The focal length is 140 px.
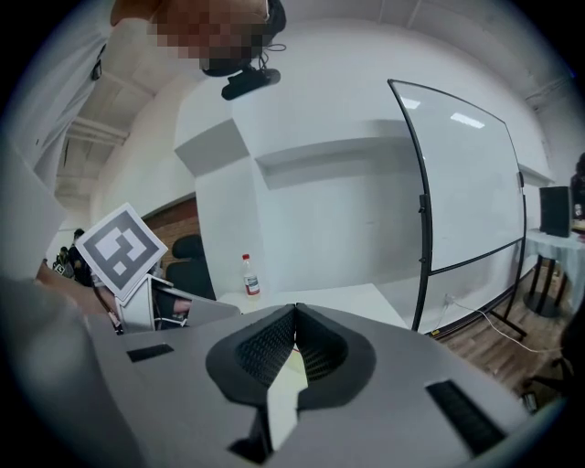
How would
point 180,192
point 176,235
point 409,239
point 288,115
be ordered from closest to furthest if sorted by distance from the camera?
point 288,115
point 409,239
point 180,192
point 176,235

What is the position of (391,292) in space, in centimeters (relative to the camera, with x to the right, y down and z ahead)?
(61.4, 37.0, 73.9)

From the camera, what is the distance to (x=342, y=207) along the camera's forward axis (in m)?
0.742

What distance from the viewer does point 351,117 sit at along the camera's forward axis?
55.8 cm

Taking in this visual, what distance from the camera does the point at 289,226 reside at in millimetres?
808

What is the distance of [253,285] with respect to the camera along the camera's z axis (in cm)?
61.5

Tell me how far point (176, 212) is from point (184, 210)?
0.107m

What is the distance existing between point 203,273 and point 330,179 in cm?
110.0

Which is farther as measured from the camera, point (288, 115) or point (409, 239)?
point (409, 239)

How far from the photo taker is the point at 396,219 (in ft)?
2.272

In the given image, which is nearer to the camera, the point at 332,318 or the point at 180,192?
the point at 332,318

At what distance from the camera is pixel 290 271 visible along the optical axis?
838 millimetres

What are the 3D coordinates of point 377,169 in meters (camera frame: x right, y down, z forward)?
(0.472, -0.369, 0.679)

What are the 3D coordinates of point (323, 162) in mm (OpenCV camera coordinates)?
(159, -412, 730)

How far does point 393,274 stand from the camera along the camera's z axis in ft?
2.384

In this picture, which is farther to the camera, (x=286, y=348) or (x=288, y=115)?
(x=288, y=115)

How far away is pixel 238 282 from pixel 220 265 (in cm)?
14.5

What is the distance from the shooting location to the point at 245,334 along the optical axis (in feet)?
0.203

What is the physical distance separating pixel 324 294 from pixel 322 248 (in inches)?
10.80

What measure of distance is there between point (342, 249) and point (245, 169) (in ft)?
2.229

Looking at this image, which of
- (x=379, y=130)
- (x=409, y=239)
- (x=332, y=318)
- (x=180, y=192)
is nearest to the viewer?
(x=332, y=318)

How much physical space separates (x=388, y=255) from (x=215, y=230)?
3.312 feet

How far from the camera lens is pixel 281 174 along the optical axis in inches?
30.69
